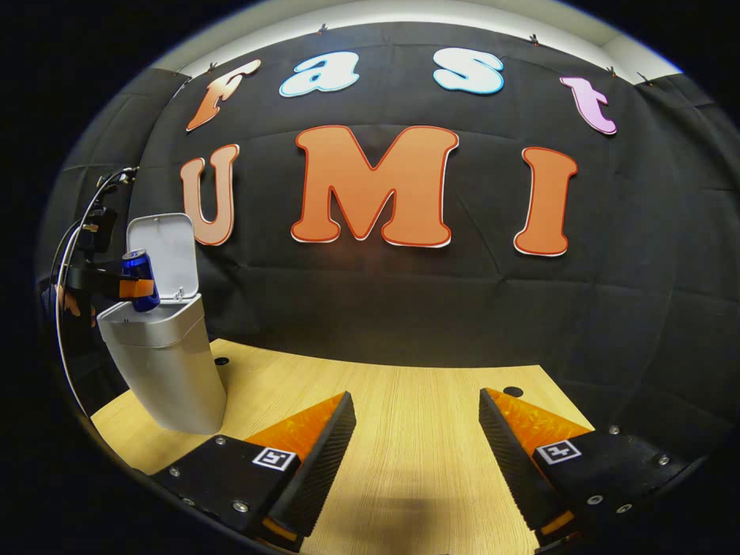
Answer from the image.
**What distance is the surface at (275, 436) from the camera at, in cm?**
9.1 cm.

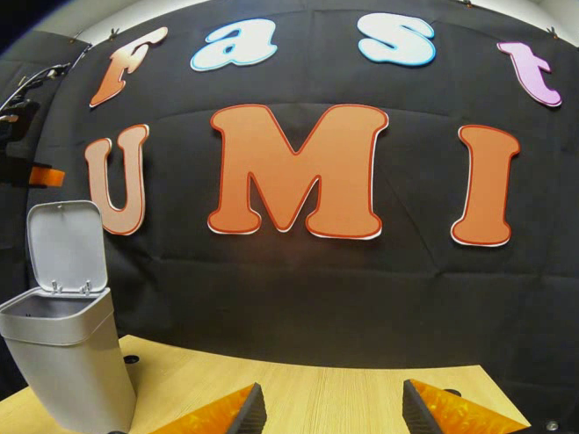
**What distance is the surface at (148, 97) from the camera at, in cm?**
60.5 cm.

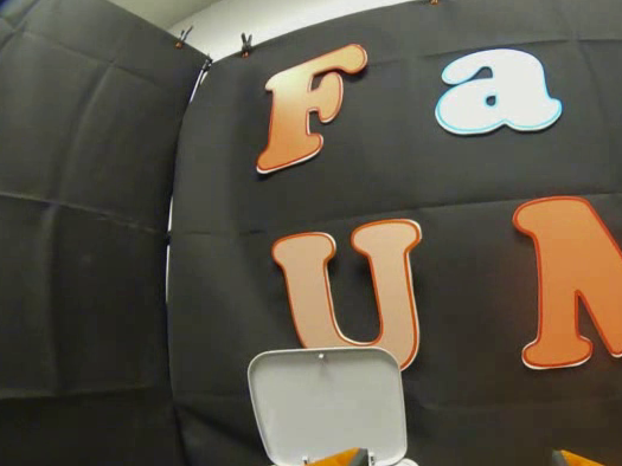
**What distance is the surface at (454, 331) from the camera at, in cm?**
62.7 cm.

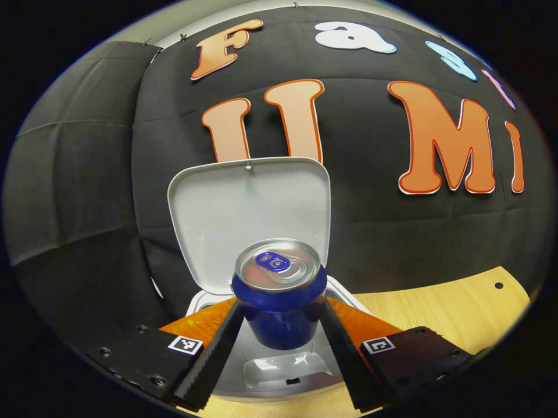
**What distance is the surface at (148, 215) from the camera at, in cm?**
55.5 cm.

